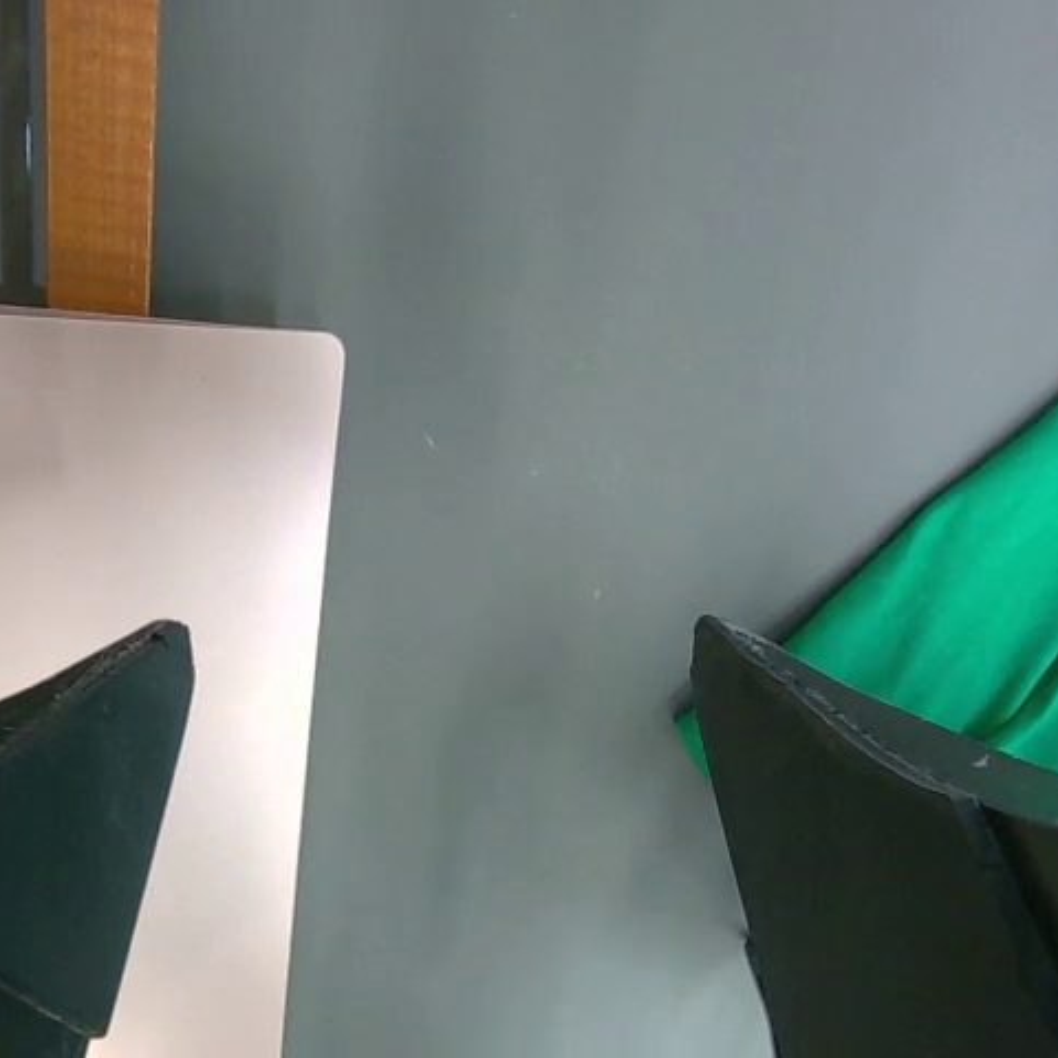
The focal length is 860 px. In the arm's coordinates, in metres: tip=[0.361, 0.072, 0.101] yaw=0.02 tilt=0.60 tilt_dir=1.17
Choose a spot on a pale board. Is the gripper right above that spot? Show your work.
Pale board: at (3, 508)
Spot straight below the gripper: (353, 502)
Error right in the picture ≈ -0.078 m
Error up in the picture ≈ 0.015 m
Picture right, in the arm's axes = (cos(yaw), sin(yaw)) = (cos(0.02), sin(0.02)) = (1.000, 0.020)
Picture up, in the arm's axes = (-sin(yaw), cos(yaw)) = (-0.020, 1.000)
Move = error right * picture right + error up * picture up = -0.078 * (1.000, 0.020) + 0.015 * (-0.020, 1.000) = (-0.078, 0.013) m
New position = tip + move = (0.361, 0.072) + (-0.078, 0.013) = (0.283, 0.085) m
Length of the move = sqrt((-0.078)^2 + 0.013^2) = 0.079 m
Lined up (within 0.02 m)? 0.079 >= 0.02, so no
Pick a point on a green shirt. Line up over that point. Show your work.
Green shirt: at (973, 618)
Spot straight below the gripper: (353, 502)
Error right in the picture ≈ 0.214 m
Error up in the picture ≈ -0.059 m
Picture right, in the arm's axes = (cos(yaw), sin(yaw)) = (cos(0.02), sin(0.02)) = (1.000, 0.020)
Picture up, in the arm's axes = (-sin(yaw), cos(yaw)) = (-0.020, 1.000)
Move = error right * picture right + error up * picture up = 0.214 * (1.000, 0.020) + (-0.059) * (-0.020, 1.000) = (0.215, -0.055) m
New position = tip + move = (0.361, 0.072) + (0.215, -0.055) = (0.576, 0.017) m
Length of the move = sqrt(0.215^2 + (-0.055)^2) = 0.222 m
Already lined up (within 0.02 m)? 0.222 >= 0.02, so no
